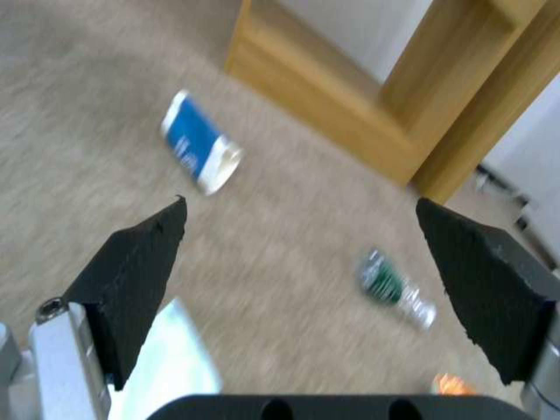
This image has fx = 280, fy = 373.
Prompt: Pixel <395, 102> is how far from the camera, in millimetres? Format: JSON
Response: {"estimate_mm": 971}

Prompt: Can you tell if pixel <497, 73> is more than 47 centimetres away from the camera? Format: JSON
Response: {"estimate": true}

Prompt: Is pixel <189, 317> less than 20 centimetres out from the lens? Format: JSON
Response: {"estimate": false}

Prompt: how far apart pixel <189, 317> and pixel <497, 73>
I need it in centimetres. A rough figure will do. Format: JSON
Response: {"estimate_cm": 87}

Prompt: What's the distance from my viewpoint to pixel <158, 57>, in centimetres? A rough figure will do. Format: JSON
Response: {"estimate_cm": 56}

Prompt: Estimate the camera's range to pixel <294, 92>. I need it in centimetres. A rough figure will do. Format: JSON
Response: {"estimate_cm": 73}

